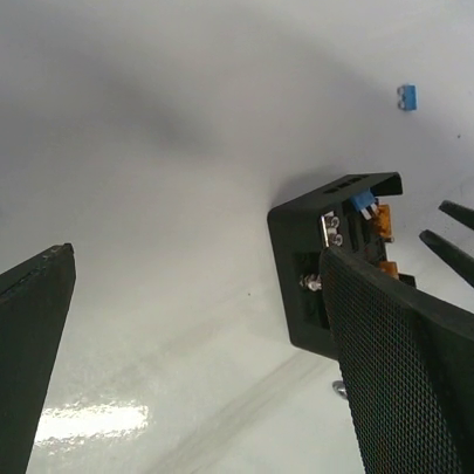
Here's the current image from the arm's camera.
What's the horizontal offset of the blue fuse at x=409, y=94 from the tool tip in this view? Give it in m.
right 0.166 metres
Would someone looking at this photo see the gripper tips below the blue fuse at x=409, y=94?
yes
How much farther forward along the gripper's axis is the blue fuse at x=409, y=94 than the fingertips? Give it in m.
0.195 metres
